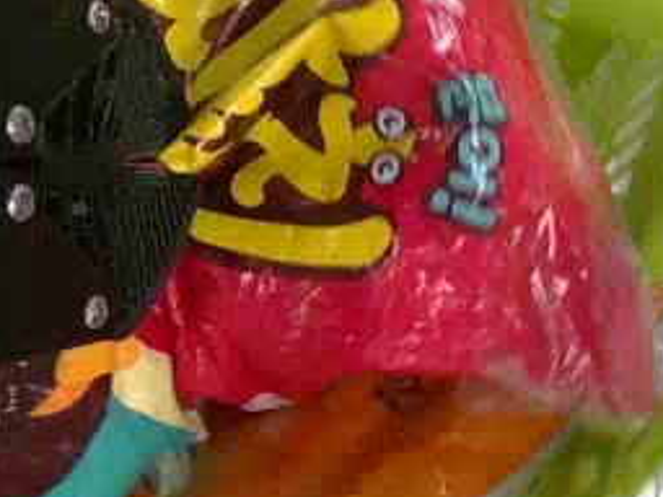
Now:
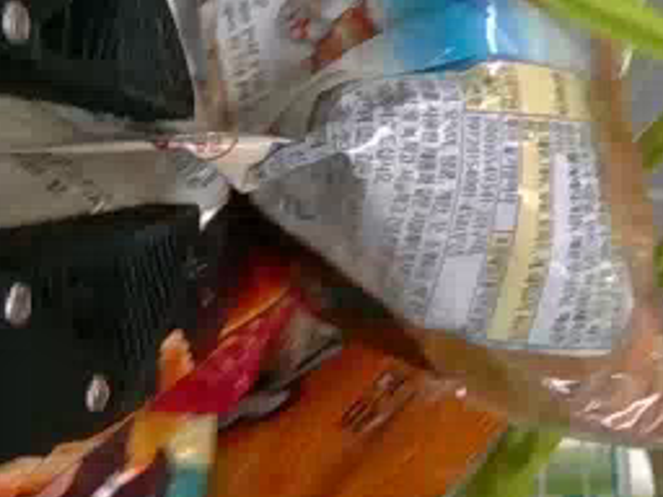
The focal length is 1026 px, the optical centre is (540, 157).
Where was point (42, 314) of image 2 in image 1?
on the gripper
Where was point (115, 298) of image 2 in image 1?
on the gripper
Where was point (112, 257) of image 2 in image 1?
on the gripper
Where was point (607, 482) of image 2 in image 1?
out of view
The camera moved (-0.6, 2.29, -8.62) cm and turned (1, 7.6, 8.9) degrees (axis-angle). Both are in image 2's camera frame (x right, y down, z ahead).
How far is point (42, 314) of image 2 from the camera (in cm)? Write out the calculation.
In image 1: it moves with the camera, so can't triangulate
Depth ≈ 13.9 cm
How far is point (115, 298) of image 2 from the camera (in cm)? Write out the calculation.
In image 1: it moves with the camera, so can't triangulate
Depth ≈ 15.3 cm
